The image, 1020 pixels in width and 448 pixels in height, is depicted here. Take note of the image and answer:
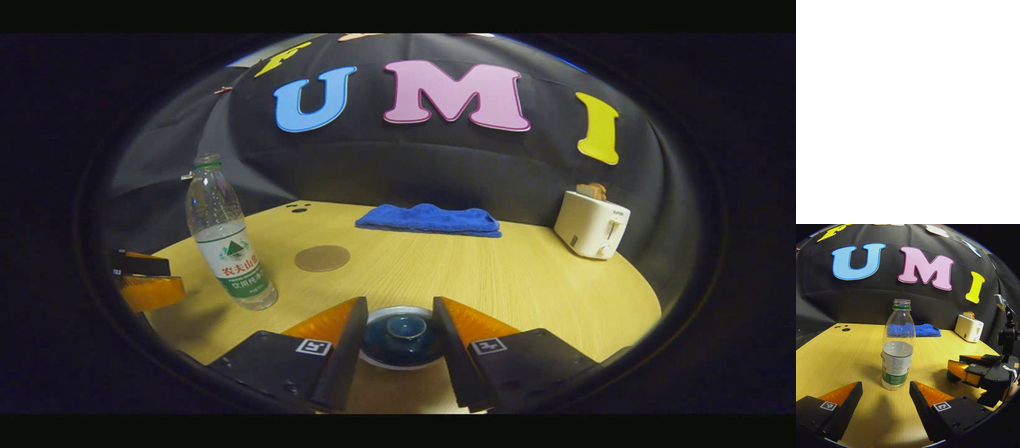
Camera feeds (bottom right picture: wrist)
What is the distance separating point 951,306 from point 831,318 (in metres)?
0.854

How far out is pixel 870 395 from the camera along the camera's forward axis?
0.191m

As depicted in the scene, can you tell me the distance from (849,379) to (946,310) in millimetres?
712

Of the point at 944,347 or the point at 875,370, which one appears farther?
the point at 944,347

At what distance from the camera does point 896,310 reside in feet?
0.519

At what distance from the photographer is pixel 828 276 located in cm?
35.1

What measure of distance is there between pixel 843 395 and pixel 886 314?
58.0 cm

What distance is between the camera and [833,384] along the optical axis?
7.16 inches

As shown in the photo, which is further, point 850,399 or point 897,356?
point 897,356

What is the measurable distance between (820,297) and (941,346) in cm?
81.3

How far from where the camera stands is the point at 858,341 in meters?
0.416

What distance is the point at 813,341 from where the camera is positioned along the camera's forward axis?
330mm

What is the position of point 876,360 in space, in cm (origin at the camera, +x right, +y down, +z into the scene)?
(-10.7, 9.7, 32.7)

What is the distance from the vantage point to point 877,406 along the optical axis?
0.166m

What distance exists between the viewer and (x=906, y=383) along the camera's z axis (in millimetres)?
253

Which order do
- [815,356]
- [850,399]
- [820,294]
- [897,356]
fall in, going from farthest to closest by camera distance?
1. [820,294]
2. [815,356]
3. [897,356]
4. [850,399]

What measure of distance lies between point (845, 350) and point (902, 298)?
1.478 ft

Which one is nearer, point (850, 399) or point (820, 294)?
point (850, 399)

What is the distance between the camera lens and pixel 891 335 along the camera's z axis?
0.167m

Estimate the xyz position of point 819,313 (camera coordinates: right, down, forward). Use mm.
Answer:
(-589, -188, 466)

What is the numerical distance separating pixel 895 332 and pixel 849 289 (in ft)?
1.714

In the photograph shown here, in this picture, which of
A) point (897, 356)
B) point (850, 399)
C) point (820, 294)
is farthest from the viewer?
point (820, 294)

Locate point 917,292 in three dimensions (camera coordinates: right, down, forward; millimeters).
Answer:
(69, -296, 550)
